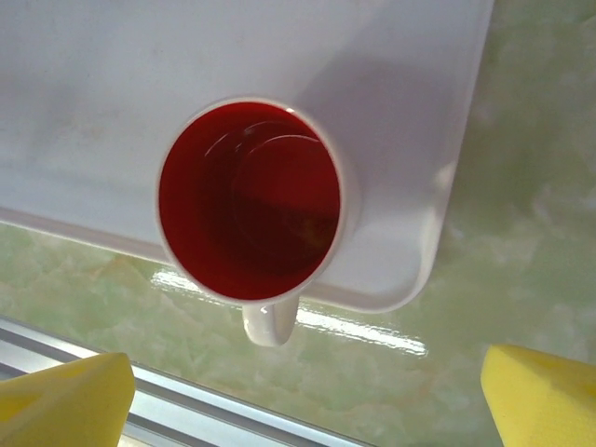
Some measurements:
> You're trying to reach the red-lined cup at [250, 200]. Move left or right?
For the red-lined cup at [250, 200], it's left.
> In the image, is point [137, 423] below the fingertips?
Yes.
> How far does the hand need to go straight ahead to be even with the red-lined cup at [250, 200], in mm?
The red-lined cup at [250, 200]: 138 millimeters.
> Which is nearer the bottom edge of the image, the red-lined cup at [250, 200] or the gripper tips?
The gripper tips are closer to the bottom edge than the red-lined cup at [250, 200].
